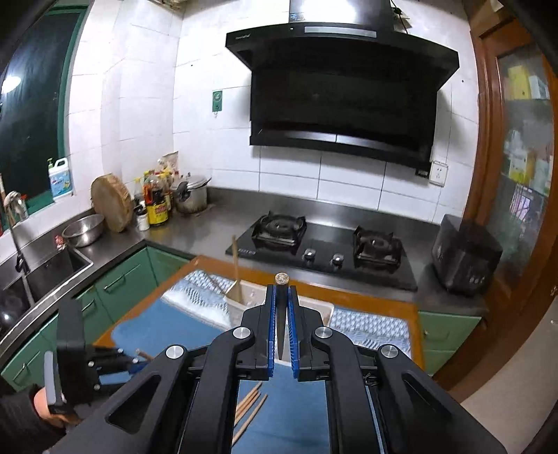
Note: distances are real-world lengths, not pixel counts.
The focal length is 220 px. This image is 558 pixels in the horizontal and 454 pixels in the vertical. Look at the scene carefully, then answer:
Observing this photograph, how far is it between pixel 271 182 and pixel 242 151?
24.0 cm

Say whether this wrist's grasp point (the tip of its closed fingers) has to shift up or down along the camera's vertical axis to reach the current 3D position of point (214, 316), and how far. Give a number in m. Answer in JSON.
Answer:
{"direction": "down", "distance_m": 0.161}

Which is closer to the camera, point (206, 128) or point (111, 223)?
point (111, 223)

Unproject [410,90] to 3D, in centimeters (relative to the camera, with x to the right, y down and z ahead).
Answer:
(57.9, -64.3, 63.6)

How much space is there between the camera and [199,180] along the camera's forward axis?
3.692 feet

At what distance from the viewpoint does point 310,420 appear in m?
0.275

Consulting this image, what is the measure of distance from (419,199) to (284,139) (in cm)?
74.7

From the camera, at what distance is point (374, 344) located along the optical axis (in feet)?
1.397

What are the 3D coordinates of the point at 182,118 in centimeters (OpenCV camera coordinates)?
(-61.7, -76.4, 113.0)

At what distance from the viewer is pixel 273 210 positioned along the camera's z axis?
118.1 centimetres

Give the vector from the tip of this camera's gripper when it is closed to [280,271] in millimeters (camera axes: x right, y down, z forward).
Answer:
(8, 79, 602)

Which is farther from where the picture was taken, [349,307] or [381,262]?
[381,262]

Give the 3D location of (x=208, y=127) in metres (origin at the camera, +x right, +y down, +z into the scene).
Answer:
(-0.414, -0.652, 1.108)

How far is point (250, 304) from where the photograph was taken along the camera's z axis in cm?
42.6

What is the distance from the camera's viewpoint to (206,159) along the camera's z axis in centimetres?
120.2

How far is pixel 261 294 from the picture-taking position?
1.344 feet

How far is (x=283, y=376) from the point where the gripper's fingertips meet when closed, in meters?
0.336

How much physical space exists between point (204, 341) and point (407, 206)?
1057 millimetres

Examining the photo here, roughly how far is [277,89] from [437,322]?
3.886ft

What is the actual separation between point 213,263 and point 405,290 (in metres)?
0.688

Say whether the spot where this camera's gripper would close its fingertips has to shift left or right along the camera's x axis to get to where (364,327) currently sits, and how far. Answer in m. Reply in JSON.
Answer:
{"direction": "right", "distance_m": 0.214}

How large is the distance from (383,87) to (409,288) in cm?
83.1

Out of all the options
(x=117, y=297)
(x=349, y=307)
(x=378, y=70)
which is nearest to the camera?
(x=349, y=307)

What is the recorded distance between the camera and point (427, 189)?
0.878m

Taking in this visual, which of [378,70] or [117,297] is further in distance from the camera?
[117,297]

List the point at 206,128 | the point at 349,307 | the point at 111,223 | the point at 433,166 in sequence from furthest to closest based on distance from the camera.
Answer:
the point at 206,128 → the point at 111,223 → the point at 433,166 → the point at 349,307

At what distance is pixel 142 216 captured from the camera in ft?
3.043
